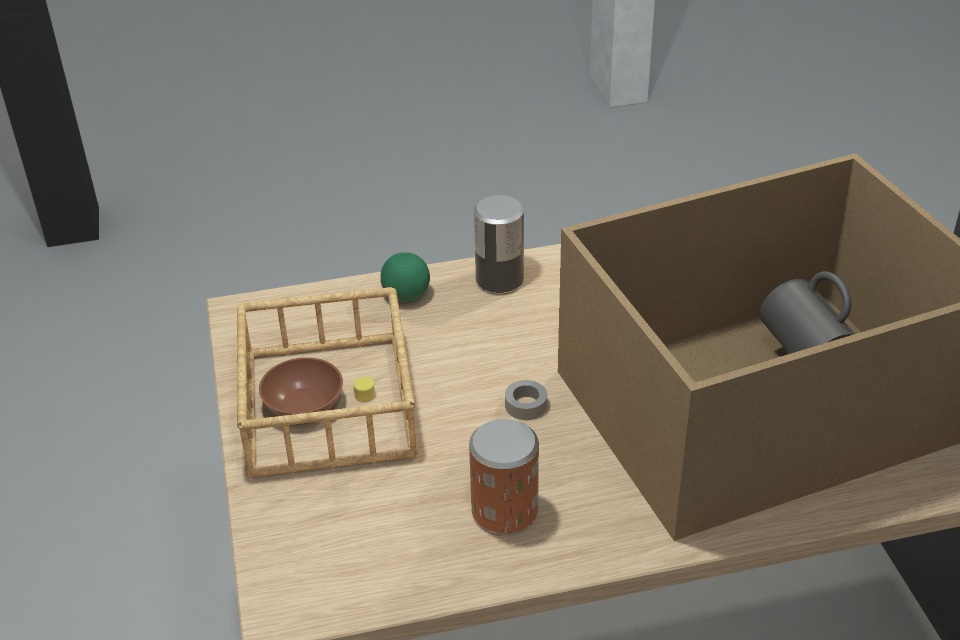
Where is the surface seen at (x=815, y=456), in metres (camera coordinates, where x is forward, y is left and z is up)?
(1.364, -0.366, -0.149)

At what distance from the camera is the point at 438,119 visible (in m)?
3.659

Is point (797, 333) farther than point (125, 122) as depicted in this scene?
No

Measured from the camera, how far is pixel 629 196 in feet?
10.915

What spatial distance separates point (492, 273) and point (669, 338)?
0.826 feet

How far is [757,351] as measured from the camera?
1.591m

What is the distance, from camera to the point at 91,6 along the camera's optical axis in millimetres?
4299

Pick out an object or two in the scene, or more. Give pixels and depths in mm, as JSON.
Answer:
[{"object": "can", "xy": [504, 475], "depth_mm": 1306}]

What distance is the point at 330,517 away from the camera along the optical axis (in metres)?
1.393

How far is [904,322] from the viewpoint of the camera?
50.83 inches

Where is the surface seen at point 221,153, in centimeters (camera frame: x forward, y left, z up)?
(353.8, 73.1, 47.1)

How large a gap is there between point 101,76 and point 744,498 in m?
3.091

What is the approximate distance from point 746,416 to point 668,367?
0.326ft

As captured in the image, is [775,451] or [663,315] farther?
[663,315]

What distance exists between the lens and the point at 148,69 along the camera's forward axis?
3.936 m

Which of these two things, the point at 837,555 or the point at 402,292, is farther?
the point at 837,555

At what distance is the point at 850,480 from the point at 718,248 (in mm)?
321

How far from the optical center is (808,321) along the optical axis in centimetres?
147.7
